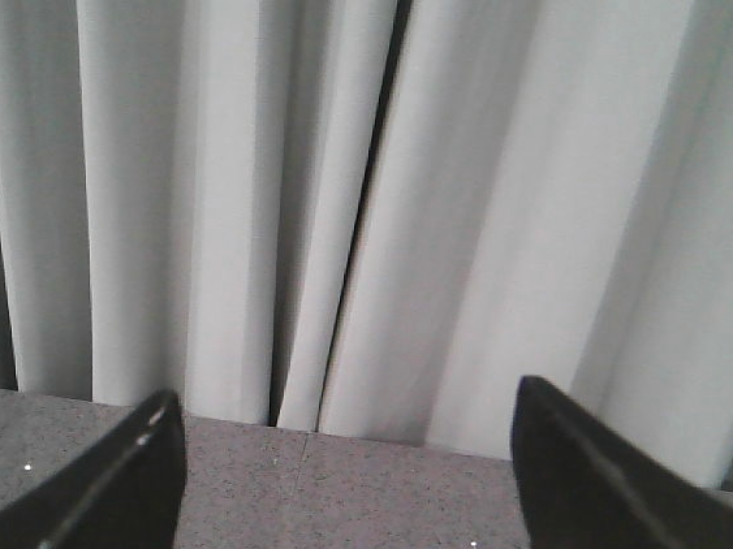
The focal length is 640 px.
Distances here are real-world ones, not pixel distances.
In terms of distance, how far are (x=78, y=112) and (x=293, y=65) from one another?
0.204 meters

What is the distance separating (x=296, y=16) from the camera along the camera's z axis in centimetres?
52.3

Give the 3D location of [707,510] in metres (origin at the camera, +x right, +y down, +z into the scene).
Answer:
(0.038, 0.026, 0.074)

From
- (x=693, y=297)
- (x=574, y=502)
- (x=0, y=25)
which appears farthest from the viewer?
(x=693, y=297)

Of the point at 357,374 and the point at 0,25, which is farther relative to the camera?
the point at 357,374

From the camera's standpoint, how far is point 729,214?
0.584 meters

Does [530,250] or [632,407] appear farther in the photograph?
[632,407]

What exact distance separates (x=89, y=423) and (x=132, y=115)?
0.310 meters

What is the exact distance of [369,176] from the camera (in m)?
0.567

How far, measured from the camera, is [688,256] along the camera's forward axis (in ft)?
2.011

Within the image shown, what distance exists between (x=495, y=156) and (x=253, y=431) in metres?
0.364

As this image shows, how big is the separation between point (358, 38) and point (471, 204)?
0.188 meters

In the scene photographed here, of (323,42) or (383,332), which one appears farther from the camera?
(383,332)

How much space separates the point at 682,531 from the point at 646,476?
1.2 cm

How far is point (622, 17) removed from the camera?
498mm

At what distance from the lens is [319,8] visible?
53.0 cm

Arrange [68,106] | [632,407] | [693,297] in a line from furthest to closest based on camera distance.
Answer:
[632,407] > [693,297] > [68,106]

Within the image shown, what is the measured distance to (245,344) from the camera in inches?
24.55

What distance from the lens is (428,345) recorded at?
66.2cm

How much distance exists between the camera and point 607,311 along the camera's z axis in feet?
1.979

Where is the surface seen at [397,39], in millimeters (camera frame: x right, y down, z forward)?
(26, -194, 526)

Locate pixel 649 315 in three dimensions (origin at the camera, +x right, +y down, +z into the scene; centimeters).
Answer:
(27.8, 4.0, 64.8)

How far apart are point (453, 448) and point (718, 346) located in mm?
280
